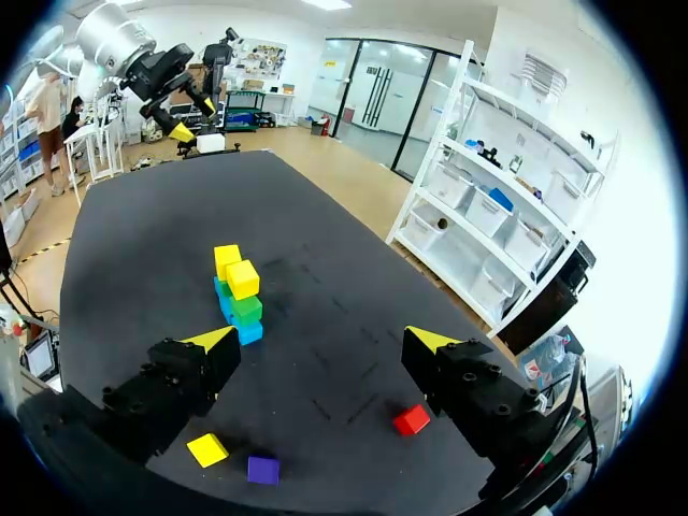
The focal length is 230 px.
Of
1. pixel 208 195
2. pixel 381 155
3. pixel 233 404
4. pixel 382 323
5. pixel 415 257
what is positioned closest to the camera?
pixel 233 404

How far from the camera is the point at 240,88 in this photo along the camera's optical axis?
3024mm

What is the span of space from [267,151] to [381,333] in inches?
29.58

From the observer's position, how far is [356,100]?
3.28 m

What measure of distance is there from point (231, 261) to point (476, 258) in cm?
193.1

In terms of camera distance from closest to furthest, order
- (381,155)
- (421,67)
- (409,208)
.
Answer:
(409,208) < (421,67) < (381,155)

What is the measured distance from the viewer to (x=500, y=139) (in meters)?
1.21

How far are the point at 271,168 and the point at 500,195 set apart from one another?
1.44m

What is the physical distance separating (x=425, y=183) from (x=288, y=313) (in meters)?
1.44

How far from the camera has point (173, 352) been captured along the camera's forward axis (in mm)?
65

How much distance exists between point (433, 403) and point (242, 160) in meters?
0.78

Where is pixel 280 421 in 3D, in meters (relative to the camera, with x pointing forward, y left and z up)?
(0.200, 0.056, -0.194)

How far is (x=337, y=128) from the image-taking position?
3768 millimetres

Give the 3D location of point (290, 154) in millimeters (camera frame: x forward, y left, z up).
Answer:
(2827, 518, 1294)

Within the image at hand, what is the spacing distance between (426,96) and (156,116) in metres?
3.28

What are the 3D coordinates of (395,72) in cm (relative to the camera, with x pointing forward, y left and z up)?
(256.3, -99.5, 271.3)

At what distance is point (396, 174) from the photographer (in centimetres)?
330.3

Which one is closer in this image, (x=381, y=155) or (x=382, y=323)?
(x=382, y=323)

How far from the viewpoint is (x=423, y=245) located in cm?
158.8

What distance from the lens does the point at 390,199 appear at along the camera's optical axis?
2.53 metres

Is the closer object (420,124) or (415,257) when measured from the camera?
(415,257)

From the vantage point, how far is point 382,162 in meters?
3.44

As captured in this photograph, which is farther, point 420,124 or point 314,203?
point 420,124
